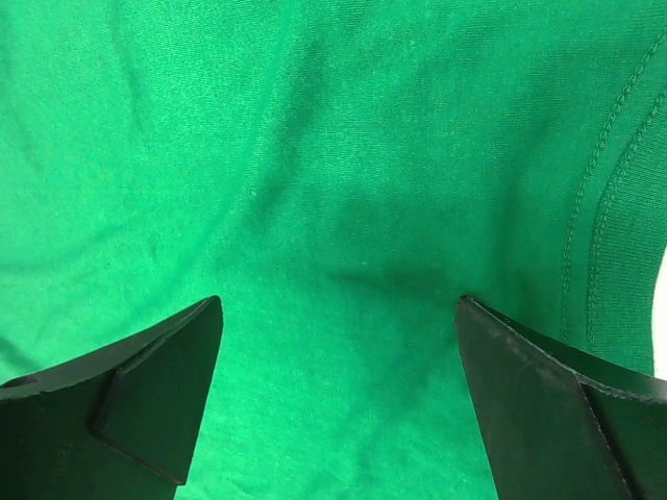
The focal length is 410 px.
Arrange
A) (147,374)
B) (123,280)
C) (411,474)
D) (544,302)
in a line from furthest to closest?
(123,280) > (411,474) > (544,302) > (147,374)

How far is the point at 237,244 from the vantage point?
0.604ft

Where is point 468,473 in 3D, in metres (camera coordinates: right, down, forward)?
(0.054, 0.093, 0.175)

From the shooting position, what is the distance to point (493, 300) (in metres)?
0.144

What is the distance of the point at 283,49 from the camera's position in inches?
5.71

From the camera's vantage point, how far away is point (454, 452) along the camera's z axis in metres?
0.174

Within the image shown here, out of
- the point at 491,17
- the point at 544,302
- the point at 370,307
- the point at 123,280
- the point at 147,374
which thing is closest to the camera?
the point at 147,374

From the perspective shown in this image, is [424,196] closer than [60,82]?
Yes

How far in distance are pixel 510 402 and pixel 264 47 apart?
140 millimetres

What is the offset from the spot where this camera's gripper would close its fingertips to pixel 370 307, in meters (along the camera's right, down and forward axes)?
(0.013, 0.003, 0.017)

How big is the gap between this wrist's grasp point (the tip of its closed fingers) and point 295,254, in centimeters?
3.5

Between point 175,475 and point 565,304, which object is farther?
point 565,304

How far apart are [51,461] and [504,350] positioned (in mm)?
97

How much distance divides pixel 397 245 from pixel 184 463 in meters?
0.097

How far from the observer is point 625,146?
114 mm

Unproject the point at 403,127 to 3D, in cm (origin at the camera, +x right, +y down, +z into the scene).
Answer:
(2.1, -4.3, 13.7)

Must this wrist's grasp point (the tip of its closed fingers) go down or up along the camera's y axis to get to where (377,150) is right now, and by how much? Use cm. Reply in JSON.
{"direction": "up", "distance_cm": 5.5}

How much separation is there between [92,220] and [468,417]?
21.4 cm

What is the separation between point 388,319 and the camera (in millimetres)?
165

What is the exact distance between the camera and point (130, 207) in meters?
0.206

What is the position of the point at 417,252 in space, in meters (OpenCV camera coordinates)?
(0.028, -0.001, 0.150)

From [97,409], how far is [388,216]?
107mm

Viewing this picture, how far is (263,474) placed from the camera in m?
0.234

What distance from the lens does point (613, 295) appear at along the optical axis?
0.128m

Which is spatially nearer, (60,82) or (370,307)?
(370,307)

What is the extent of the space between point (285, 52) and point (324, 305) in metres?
0.099

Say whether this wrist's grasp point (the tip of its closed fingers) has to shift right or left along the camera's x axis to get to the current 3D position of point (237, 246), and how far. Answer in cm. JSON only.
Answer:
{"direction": "left", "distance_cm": 4.6}
